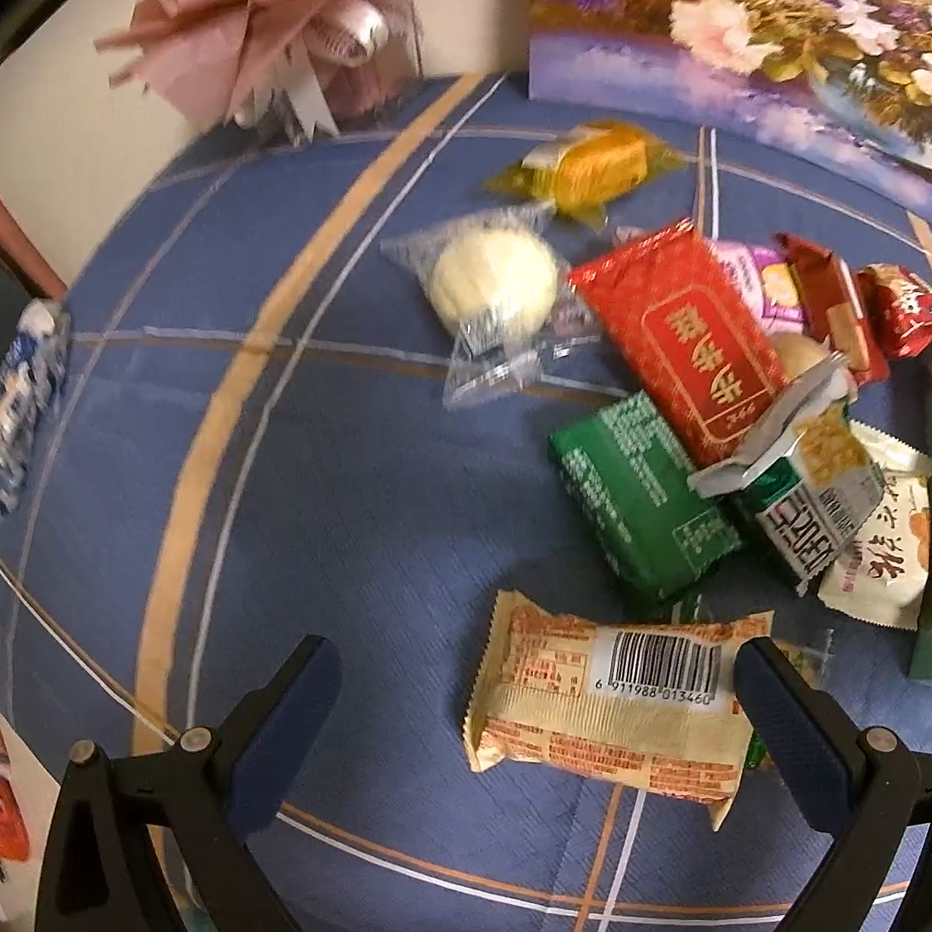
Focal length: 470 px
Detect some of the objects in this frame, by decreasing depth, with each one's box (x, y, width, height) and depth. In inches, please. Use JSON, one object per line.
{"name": "yellow wrapped candy", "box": [487, 120, 197, 109], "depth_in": 7.9}
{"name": "round cake in wrapper", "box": [427, 227, 133, 111], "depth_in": 6.9}
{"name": "red snack packet", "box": [568, 220, 219, 248], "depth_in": 6.6}
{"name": "red snack packet", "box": [777, 233, 112, 152], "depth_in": 6.5}
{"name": "green snack packet", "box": [550, 393, 192, 208], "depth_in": 6.3}
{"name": "cream snack packet", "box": [818, 422, 114, 208], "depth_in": 5.9}
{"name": "green snack packet", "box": [689, 354, 196, 240], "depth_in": 5.2}
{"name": "beige snack packet", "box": [463, 591, 310, 240], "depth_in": 4.5}

